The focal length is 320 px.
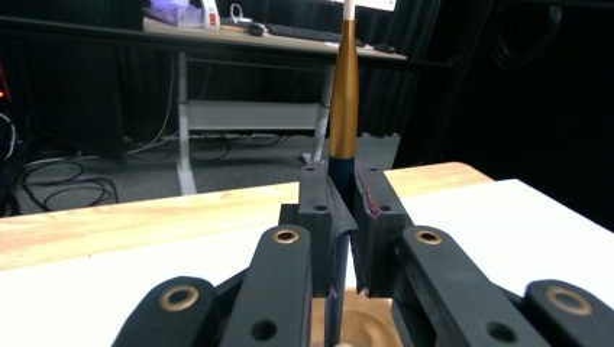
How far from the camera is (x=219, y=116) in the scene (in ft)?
5.224

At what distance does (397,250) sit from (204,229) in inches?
11.43

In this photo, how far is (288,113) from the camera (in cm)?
174.0

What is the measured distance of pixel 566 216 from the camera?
444mm

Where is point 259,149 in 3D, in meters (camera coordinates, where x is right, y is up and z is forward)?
(-0.315, 0.162, 2.080)

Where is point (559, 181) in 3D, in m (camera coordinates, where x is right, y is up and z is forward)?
(0.883, -0.026, 1.094)

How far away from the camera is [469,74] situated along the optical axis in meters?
1.296

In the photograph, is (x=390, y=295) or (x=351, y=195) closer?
(x=390, y=295)

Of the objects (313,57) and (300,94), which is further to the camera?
(300,94)

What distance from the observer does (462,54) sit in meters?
1.266

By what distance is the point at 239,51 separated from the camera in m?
0.944

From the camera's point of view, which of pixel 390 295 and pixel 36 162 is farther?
pixel 36 162

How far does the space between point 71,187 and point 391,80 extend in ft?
6.820

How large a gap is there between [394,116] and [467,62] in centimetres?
123.6

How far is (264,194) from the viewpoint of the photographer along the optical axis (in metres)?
0.407

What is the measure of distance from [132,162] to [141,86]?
419mm

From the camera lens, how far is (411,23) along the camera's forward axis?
7.268 ft

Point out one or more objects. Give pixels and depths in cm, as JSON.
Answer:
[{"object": "upright gold-and-navy brush handle", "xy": [343, 109], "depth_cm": 9.4}]
